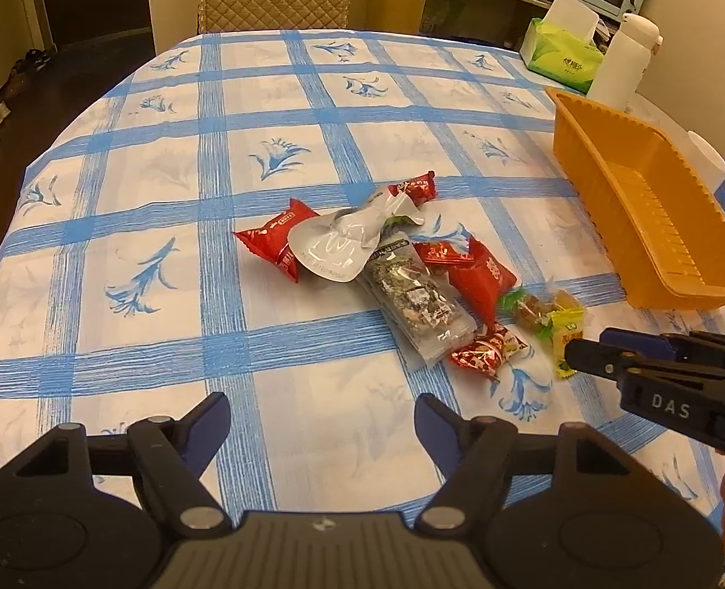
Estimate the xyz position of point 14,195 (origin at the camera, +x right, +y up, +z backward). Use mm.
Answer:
(-1389, 411, -1183)

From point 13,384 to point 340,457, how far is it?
210 millimetres

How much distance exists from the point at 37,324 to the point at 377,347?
227 millimetres

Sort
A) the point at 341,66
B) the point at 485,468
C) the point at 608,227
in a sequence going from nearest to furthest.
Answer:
the point at 485,468
the point at 608,227
the point at 341,66

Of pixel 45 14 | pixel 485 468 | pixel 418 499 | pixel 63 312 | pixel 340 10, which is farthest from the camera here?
pixel 45 14

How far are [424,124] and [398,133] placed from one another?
39mm

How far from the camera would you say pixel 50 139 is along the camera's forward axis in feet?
4.57

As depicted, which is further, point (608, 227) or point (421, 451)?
point (608, 227)

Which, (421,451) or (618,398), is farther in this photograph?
(618,398)

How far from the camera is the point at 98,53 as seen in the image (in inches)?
75.03

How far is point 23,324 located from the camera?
208 millimetres

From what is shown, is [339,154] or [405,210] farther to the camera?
[339,154]

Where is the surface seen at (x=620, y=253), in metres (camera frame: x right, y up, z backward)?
(0.228, 0.036, -0.311)

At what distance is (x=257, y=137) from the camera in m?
0.34

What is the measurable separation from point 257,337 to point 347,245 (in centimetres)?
7.8

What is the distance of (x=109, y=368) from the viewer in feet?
0.68

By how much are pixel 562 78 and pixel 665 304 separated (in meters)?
0.46

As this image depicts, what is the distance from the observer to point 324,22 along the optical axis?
100.0 centimetres

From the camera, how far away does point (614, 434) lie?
235 mm

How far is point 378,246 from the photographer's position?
26.5 centimetres

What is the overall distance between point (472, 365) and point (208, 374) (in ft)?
0.50

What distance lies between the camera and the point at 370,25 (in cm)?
117.9

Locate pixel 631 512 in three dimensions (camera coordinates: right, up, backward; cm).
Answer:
(4.9, -3.8, -5.4)
